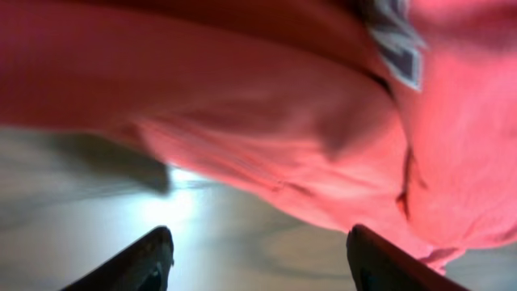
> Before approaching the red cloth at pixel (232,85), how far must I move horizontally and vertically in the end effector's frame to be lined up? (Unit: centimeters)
0.9 centimeters to the left, 5.0 centimeters up.
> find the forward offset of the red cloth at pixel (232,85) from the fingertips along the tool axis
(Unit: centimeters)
Roughly 2.3 centimeters.
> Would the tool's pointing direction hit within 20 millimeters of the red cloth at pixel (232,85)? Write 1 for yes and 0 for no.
0
